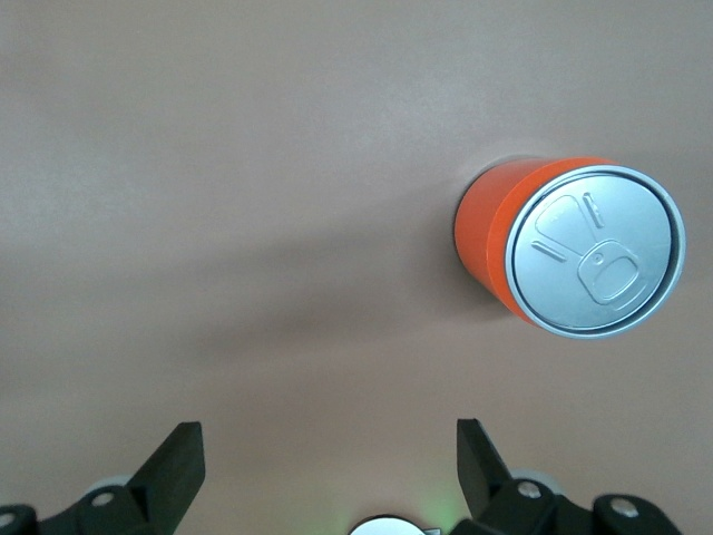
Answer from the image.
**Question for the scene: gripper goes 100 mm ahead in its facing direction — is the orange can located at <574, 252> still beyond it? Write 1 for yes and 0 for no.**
1

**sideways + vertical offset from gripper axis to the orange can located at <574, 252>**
Right 212 mm, up 48 mm.

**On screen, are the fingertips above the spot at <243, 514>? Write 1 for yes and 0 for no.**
1.

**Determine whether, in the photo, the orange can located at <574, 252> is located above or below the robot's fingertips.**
Above.

